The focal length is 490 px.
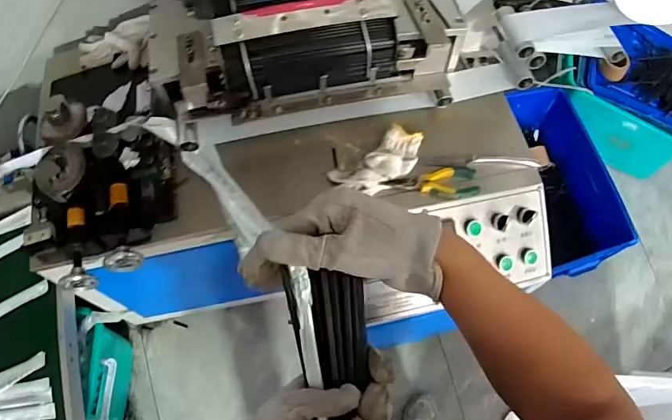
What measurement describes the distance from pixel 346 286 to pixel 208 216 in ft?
1.640

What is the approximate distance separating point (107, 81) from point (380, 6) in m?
0.576

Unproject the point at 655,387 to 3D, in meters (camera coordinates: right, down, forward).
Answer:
(0.633, 0.328, 0.751)

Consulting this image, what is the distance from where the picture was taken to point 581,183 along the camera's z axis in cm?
132.5

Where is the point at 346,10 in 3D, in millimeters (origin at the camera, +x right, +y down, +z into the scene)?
(19, -274, 629)

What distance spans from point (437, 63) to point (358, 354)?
55.0cm

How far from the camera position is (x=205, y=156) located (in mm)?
781

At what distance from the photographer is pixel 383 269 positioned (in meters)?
0.322

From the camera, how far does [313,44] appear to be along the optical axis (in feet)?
2.222

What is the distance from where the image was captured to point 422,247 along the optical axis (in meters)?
0.320

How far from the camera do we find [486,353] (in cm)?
32.9

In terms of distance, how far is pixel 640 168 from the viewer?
139.4 cm

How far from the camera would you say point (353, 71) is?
0.723 meters

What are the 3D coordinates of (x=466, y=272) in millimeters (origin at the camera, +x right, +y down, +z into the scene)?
(88, 41, 317)

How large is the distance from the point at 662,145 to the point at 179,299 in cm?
158.0

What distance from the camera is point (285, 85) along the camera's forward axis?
2.355 feet
